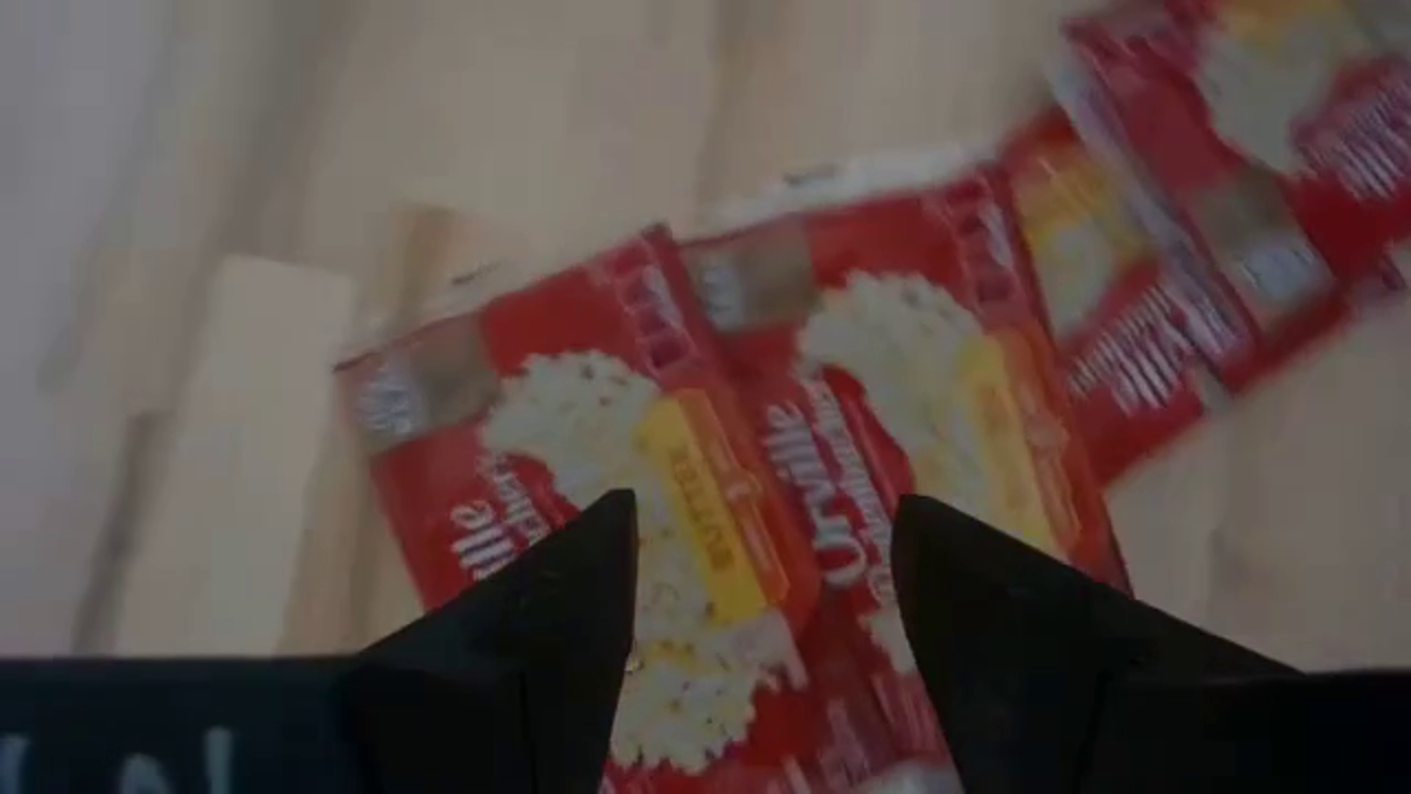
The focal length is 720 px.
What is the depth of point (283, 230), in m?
0.210
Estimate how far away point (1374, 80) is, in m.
0.225
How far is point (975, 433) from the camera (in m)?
0.201
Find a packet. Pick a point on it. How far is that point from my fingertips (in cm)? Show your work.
Where the fingertips would meet: at (776, 528), depth ≈ 11.0 cm
Packet: at (865, 296), depth ≈ 21.1 cm
Forward = object depth − fingertip depth = 21.1 − 11.0 = 10.1 cm
Right of the fingertips ≈ 3.6 cm
Down from the fingertips ≈ -5.1 cm
Straight-line distance = √(forward² + right² + down²) = √(10.1² + 3.6² + (-5.1)²) = 11.9 cm
